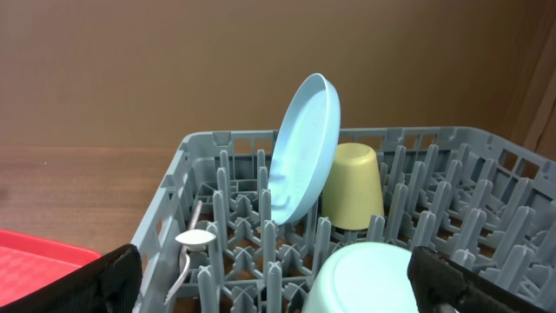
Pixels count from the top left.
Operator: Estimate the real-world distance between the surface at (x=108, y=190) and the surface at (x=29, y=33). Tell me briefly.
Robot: A string stretched from the surface at (x=108, y=190) to the surface at (x=29, y=33) would measure 14.1 inches.
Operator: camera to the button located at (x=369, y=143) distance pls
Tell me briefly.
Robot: This photo doesn't show any button.
